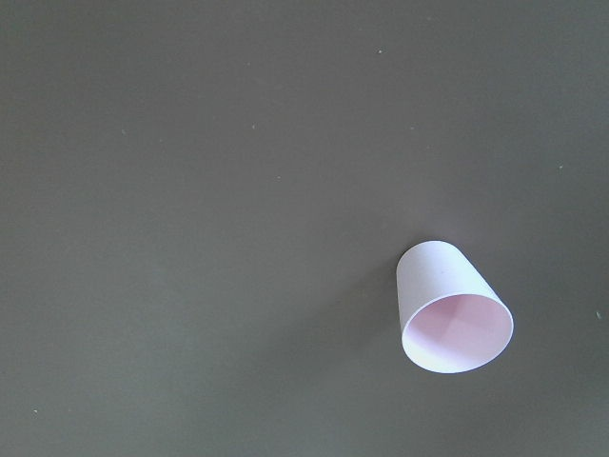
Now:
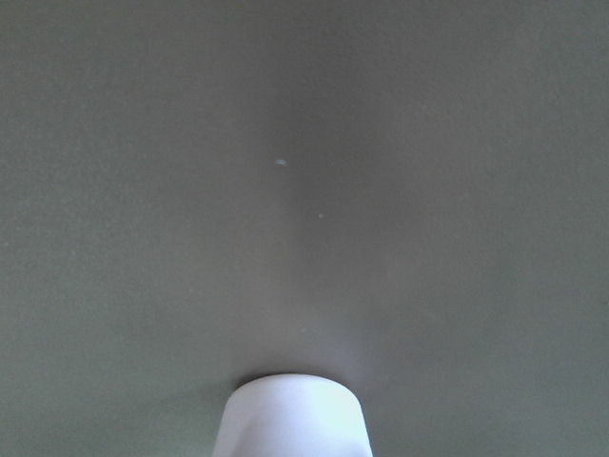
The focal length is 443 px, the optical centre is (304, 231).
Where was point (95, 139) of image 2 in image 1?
[352, 132]
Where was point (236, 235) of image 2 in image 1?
[397, 163]
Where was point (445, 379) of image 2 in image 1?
[504, 235]
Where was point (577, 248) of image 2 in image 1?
[532, 141]
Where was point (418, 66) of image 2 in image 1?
[449, 85]
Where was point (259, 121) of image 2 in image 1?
[403, 114]
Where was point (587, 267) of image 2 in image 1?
[541, 149]
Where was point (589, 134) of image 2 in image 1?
[512, 94]
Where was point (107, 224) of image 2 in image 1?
[351, 167]
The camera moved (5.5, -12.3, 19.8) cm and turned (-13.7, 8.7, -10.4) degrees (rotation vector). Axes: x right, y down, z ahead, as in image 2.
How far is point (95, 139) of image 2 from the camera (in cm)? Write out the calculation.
Same point in image 1: (352, 132)
Lens distortion: small
Corrected for the turn = (352, 132) rotated by (13.7, -8.7, 10.4) degrees = (314, 19)
Parallax in x = 314 - 95 = 219 px
Pixels from centre = 314 - 304 = 10 px
Depth = (focal length * move right - pixels from centre * move ahead) / parallax = (443 * 5.5 - 10 * 19.8) / 219 = (2436.5 - 198) / 219 = 2238.5 / 219 = 10.2 cm
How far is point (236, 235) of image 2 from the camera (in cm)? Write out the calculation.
Same point in image 1: (397, 163)
Lens distortion: small
Corrected for the turn = (397, 163) rotated by (13.7, -8.7, 10.4) degrees = (353, 65)
Parallax in y = 65 - 235 = -170 px
Pixels from centre = 65 - 231 = -166 px
Depth = (focal length * move down - pixels from centre * move ahead) / parallax = (443 * (-12.3) - (-166) * 19.8) / (-170) = (-5448.9 - (-3286.8)) / (-170) = -2162.1 / (-170) = 12.7 cm
